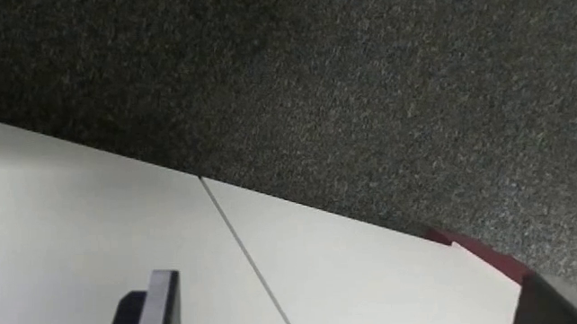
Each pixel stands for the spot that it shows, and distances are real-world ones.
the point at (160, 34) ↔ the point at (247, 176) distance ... 14.6 in
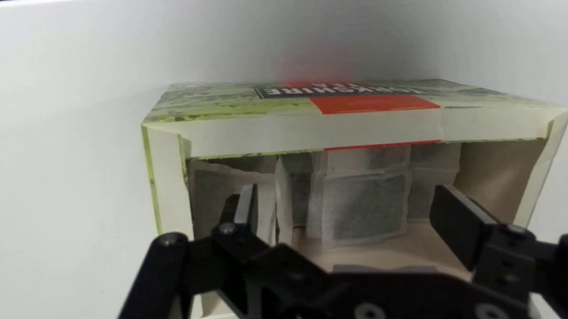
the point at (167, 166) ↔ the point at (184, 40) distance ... 5.8 in
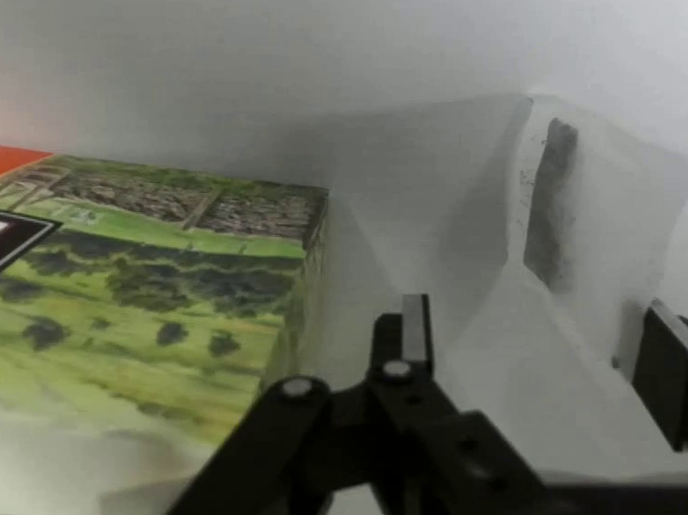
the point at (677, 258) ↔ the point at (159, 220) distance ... 7.1 in
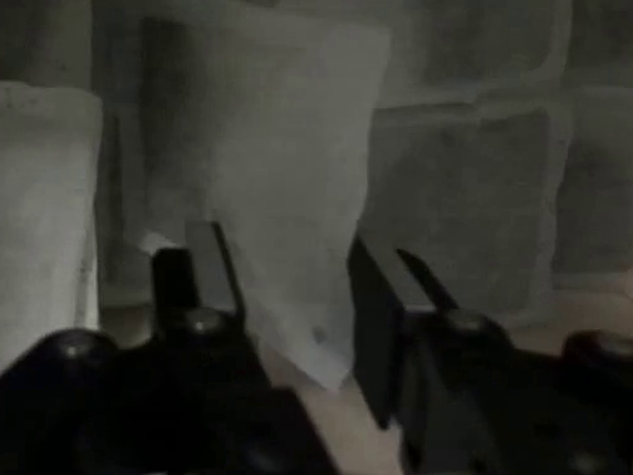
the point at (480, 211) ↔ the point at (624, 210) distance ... 2.0 in
